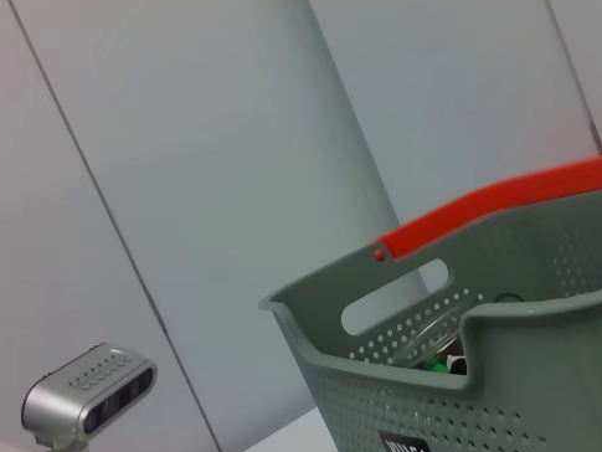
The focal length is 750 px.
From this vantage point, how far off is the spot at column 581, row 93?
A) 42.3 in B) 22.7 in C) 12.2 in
B)
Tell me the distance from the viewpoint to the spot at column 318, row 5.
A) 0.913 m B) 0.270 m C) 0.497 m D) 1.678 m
A)
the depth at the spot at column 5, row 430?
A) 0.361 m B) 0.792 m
B)
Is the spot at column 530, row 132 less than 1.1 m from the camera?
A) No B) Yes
B)
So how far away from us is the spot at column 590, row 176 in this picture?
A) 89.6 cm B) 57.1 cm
B)
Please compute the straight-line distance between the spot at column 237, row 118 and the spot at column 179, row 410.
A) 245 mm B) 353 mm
B)
